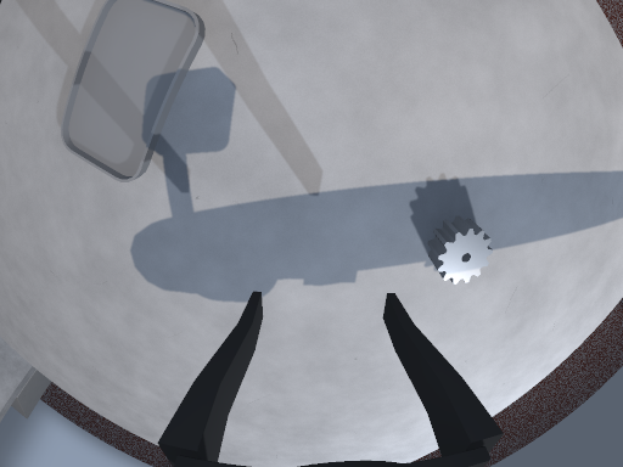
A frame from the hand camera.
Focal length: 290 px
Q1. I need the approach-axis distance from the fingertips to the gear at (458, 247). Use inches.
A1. ~0.7 in.

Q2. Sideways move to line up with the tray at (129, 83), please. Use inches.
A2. 4.8 in to the left.

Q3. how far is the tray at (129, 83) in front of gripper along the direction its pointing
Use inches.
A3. ~1.1 in.

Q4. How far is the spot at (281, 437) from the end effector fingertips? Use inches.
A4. ~10.8 in.

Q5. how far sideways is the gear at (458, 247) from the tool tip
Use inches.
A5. 3.4 in to the right.

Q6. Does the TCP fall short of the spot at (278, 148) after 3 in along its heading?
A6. No.

